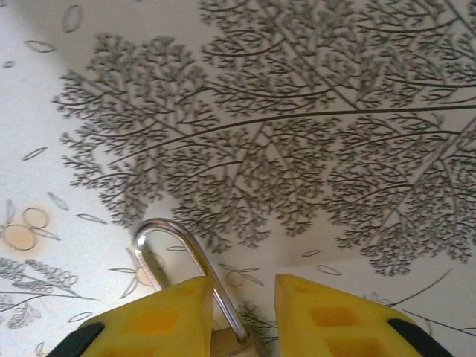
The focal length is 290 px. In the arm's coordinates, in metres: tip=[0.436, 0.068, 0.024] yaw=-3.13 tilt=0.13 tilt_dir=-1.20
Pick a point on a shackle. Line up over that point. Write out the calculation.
Shackle: pixel (160, 222)
Where the gripper would land: (244, 270)
Error right in the image ≈ -0.029 m
Error up in the image ≈ 0.019 m
Image right, in the arm's axes = (cos(yaw), sin(yaw)) = (cos(-3.13), sin(-3.13)) = (-1.000, -0.012)
Image up, in the arm's axes = (-sin(yaw), cos(yaw)) = (0.012, -1.000)
Move = error right × image right + error up × image up = -0.029 × (-1.000, -0.012) + 0.019 × (0.012, -1.000) = (0.029, -0.019) m
Target = tip + move = (0.436, 0.068) + (0.029, -0.019) = (0.465, 0.049) m
Distance to move = √(0.029² + (-0.019)²) = 0.035 m
Lined up already (within 0.02 m)? 0.035 ≥ 0.02, so no
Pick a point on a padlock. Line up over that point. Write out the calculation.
Padlock: pixel (195, 253)
Where the gripper would land: (244, 270)
Error right in the image ≈ -0.017 m
Error up in the image ≈ 0.007 m
Image right, in the arm's axes = (cos(yaw), sin(yaw)) = (cos(-3.13), sin(-3.13)) = (-1.000, -0.012)
Image up, in the arm's axes = (-sin(yaw), cos(yaw)) = (0.012, -1.000)
Move = error right × image right + error up × image up = -0.017 × (-1.000, -0.012) + 0.007 × (0.012, -1.000) = (0.017, -0.007) m
Target = tip + move = (0.436, 0.068) + (0.017, -0.007) = (0.453, 0.061) m
Distance to move = √(0.017² + (-0.007)²) = 0.018 m
Lined up already (within 0.02 m)? 0.018 < 0.02, so yes
